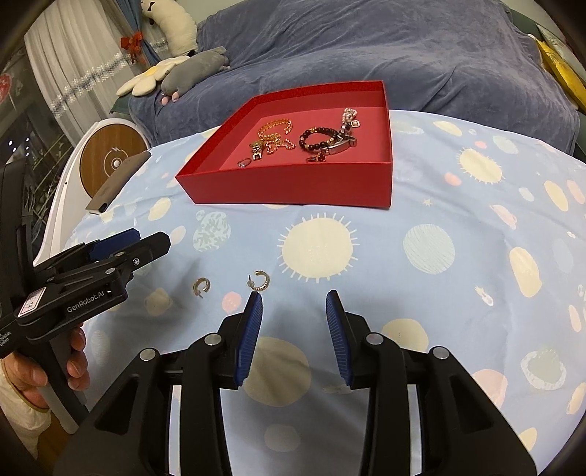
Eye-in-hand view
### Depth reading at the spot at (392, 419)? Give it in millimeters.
41 millimeters

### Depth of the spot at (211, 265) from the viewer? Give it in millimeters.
208 millimeters

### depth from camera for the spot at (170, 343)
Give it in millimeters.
167 millimeters

